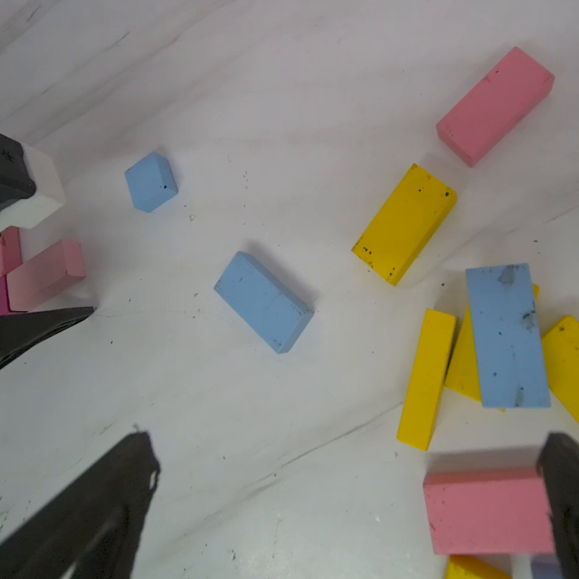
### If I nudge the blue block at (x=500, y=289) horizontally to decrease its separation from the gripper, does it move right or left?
left

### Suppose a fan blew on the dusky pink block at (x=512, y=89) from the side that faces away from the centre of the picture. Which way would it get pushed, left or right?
left

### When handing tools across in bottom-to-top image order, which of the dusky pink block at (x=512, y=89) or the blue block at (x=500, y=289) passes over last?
the dusky pink block

